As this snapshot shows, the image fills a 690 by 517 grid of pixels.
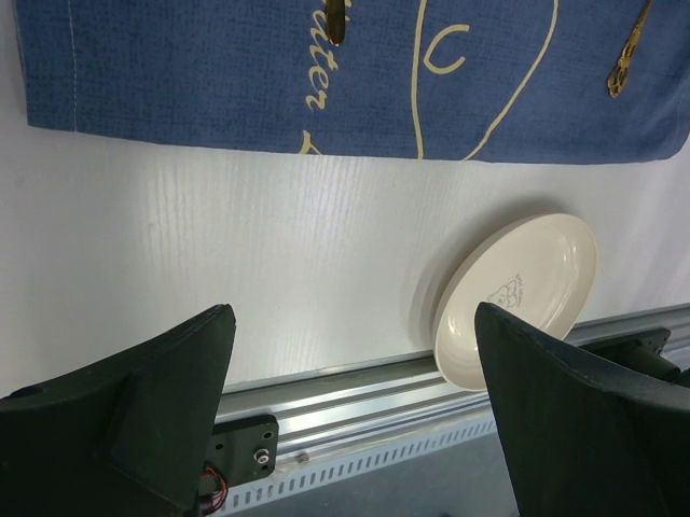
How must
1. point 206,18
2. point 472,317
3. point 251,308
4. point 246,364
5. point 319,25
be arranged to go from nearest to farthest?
point 206,18 → point 319,25 → point 251,308 → point 246,364 → point 472,317

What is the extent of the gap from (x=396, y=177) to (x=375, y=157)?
2.4 centimetres

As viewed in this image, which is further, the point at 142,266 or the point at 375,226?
the point at 375,226

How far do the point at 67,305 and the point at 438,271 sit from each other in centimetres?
27.5

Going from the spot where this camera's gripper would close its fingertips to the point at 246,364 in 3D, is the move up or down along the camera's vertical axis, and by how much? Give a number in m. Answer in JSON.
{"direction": "down", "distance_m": 0.063}

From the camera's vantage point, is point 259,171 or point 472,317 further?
point 472,317

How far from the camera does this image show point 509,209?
1.221ft

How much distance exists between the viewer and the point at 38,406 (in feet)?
0.20

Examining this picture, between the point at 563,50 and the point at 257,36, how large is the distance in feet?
0.76

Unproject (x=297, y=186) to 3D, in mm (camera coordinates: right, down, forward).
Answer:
(-35, -47, 276)

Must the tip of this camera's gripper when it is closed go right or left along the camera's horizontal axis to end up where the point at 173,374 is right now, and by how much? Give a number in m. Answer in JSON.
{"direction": "left", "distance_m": 0.043}

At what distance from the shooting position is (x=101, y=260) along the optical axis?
245mm

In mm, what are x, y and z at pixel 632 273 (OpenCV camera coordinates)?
(351, 17, 520)

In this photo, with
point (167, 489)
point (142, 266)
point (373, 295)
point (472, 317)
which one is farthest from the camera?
point (472, 317)

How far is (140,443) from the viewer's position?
8.6 cm

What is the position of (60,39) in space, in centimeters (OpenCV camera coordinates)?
(-13.2, -10.1, 19.0)

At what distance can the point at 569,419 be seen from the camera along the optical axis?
83 mm

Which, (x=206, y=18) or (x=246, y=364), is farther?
(x=246, y=364)

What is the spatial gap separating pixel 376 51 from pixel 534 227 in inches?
8.60

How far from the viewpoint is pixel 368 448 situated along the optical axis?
441 millimetres

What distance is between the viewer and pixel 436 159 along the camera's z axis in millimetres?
314

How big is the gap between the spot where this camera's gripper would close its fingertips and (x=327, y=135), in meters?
0.15

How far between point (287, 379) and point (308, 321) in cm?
6.0

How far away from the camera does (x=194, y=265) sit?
27.1 cm

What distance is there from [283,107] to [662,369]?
580 millimetres

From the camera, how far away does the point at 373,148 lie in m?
0.28

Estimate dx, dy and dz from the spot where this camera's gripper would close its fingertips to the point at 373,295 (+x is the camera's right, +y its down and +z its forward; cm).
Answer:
(1.8, 1.1, 20.1)
